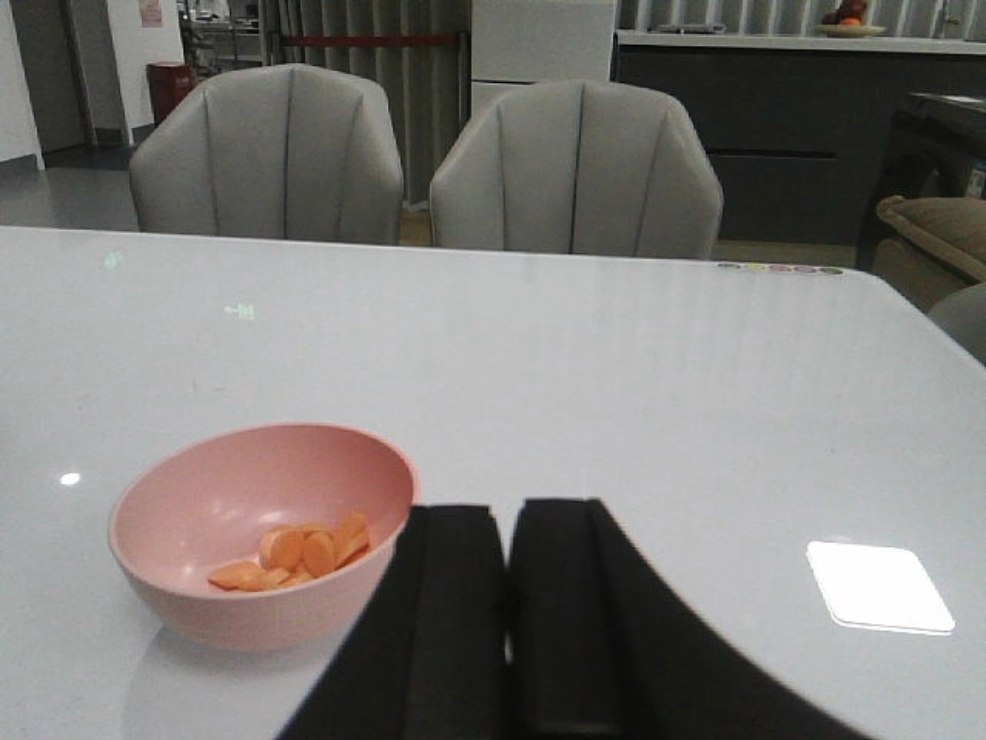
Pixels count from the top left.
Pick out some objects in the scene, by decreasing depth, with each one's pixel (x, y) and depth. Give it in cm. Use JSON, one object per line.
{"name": "brown cushion", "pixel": [920, 278], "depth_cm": 144.8}
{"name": "gray upholstered chair", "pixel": [284, 151], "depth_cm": 140.0}
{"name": "brown cushion", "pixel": [951, 230], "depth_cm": 139.9}
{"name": "gray upholstered chair", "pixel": [576, 167], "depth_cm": 132.6}
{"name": "gray upholstered chair", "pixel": [962, 315], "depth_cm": 72.6}
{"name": "pink bowl", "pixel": [207, 504], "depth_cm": 39.2}
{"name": "orange carrot slice", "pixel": [267, 541], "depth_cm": 39.1}
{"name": "orange carrot slice", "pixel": [287, 546], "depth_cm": 38.3}
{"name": "orange carrot slice", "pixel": [319, 549], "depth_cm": 37.3}
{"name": "orange carrot slice", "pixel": [230, 577], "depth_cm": 37.2}

